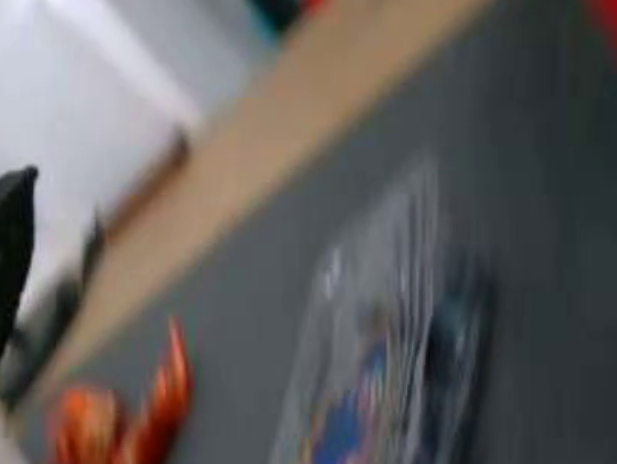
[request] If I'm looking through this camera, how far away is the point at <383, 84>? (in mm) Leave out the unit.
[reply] 559
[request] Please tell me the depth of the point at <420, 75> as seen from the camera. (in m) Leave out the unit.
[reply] 0.519
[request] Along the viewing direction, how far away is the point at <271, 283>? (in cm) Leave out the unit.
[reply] 52.8
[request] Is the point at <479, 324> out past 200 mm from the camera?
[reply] Yes.
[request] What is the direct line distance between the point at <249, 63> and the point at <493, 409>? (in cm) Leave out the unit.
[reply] 72.9
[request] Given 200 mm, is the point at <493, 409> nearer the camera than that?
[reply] No.
